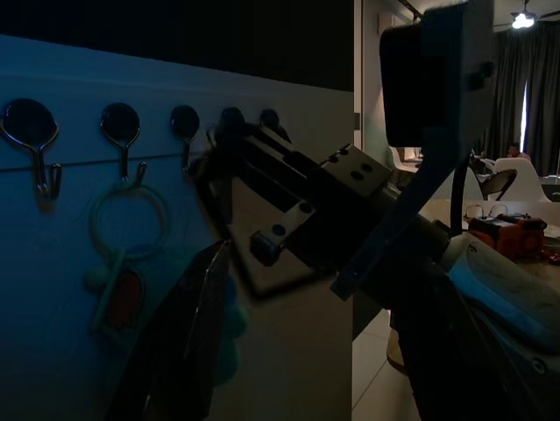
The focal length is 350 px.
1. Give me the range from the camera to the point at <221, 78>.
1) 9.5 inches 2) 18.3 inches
1
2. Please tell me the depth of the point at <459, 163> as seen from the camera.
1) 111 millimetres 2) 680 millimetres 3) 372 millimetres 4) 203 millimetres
1
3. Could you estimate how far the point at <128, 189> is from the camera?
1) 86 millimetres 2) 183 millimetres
2
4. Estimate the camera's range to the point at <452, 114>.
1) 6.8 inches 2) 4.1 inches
2
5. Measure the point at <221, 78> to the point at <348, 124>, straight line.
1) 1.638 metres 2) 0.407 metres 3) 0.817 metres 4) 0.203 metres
4
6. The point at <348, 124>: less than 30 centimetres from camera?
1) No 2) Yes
1
